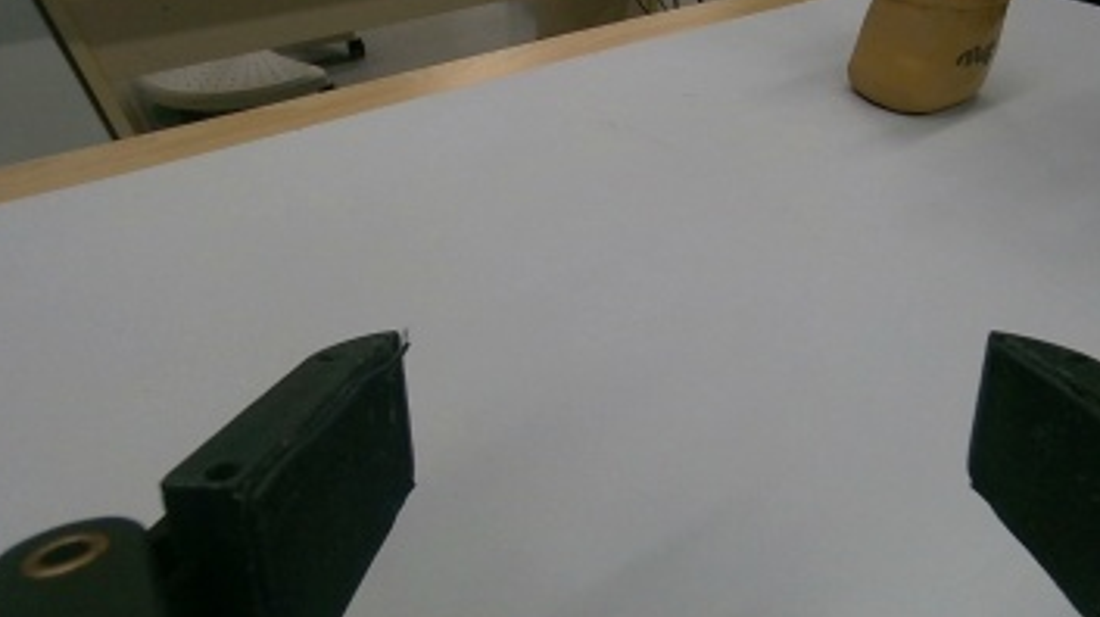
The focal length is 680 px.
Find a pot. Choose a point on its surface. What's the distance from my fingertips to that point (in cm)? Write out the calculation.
Where the fingertips would meet: pixel (678, 371), depth ≈ 11.4 cm
Pot: pixel (930, 38), depth ≈ 36.9 cm
Ahead = object depth − fingertip depth = 36.9 − 11.4 = 25.5 cm
Right of the fingertips ≈ 16.0 cm
Down from the fingertips ≈ -16.5 cm
Straight-line distance = √(ahead² + right² + down²) = √(25.5² + 16.0² + (-16.5)²) = 34.3 cm
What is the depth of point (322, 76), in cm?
173.0
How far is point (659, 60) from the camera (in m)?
0.46
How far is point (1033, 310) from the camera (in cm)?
26.8
